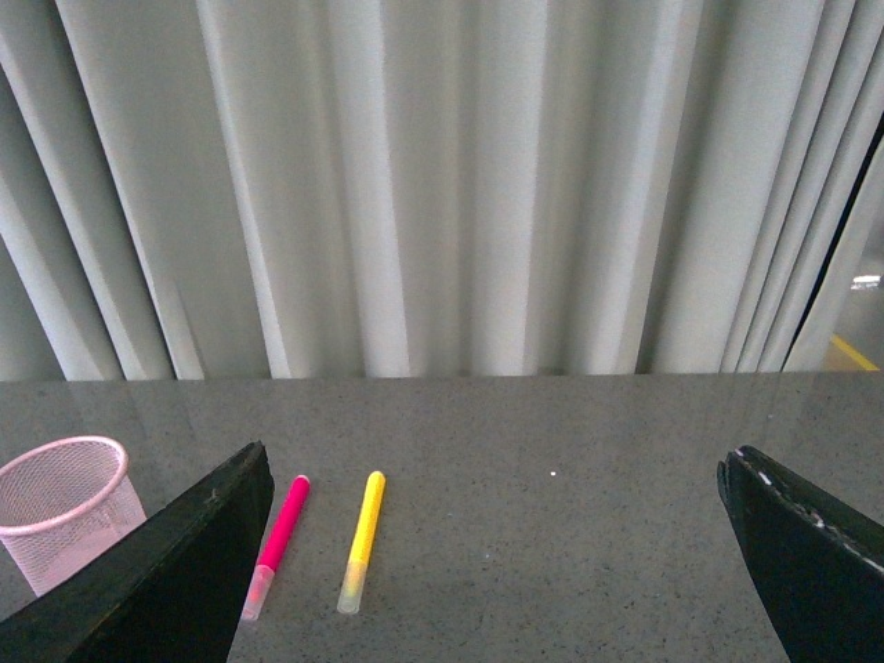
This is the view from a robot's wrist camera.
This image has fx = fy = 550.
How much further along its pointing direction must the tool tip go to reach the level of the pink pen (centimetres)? 19.8
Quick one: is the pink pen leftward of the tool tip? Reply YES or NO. YES
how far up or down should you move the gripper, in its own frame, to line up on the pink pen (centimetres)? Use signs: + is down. 28.6
